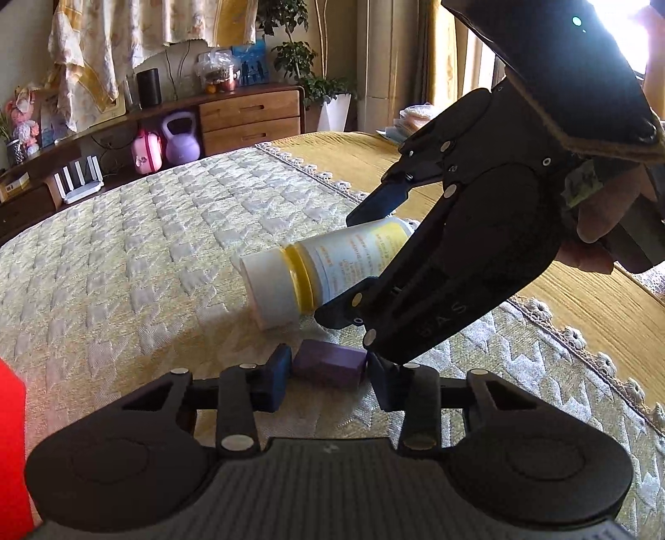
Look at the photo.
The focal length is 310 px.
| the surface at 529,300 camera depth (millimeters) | 200 |
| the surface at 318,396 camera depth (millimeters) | 152 |
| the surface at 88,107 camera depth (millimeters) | 1044 |
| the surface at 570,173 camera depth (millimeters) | 74 |
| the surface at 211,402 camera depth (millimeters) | 88 |
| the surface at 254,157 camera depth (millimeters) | 431 |
